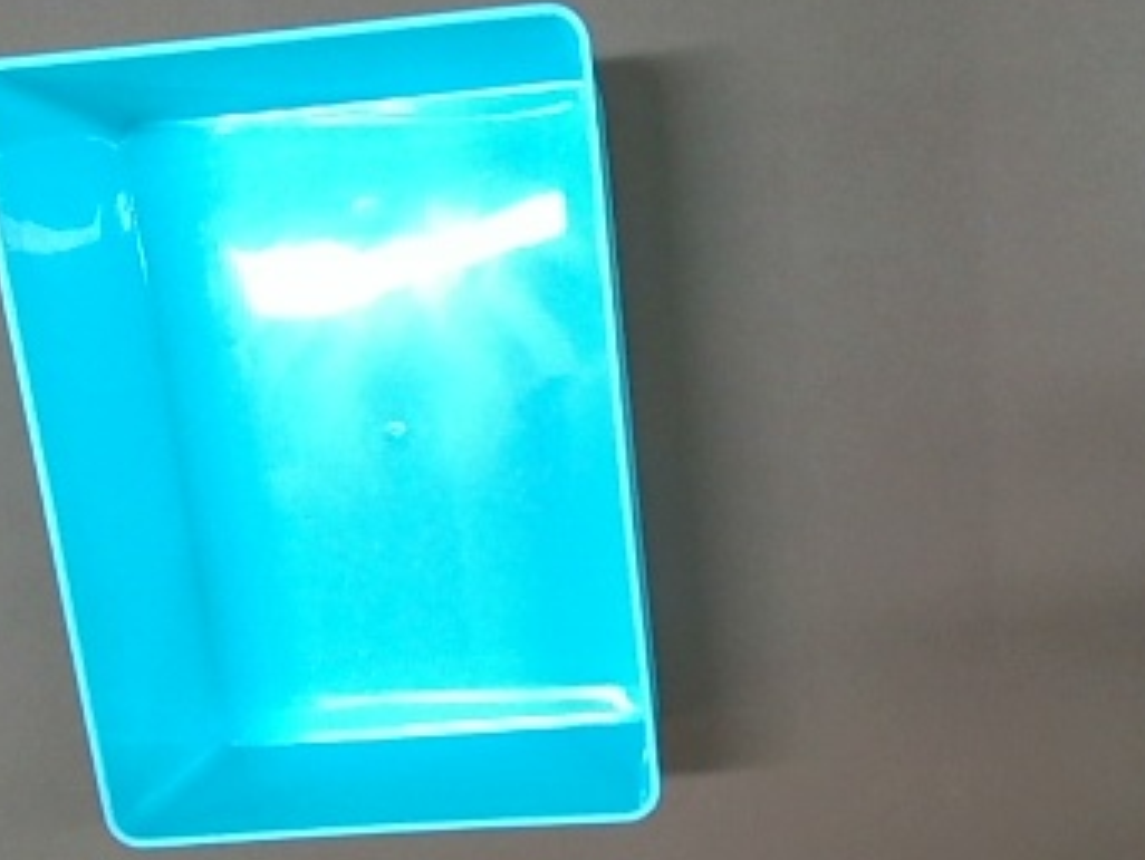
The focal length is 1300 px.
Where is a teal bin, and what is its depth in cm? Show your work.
Location: (276, 41)
Opposite edges: (277, 34), (360, 836)
Span in pixels = sqrt((360 - 277)^2 + (836 - 34)^2) = 806 px
True span: about 32.6 cm
Depth = focal length * true span / span in pixels = 1300 * 32.6 / 806 = 52.6 cm
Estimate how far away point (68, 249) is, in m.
0.547
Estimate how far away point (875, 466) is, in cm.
60.7
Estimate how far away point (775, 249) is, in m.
0.586
